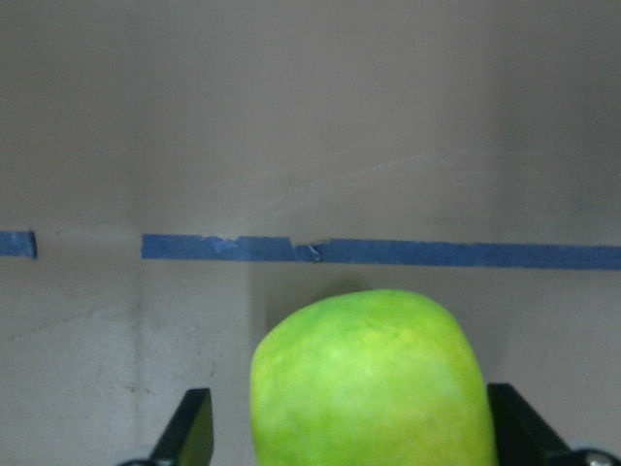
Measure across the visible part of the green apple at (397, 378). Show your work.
True size ≈ 7.9 cm
Edge pixels: (250, 378), (482, 378)
Size in the image = 482 - 250 = 232 px
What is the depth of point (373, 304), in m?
0.159
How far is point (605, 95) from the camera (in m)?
0.181
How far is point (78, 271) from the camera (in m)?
0.182
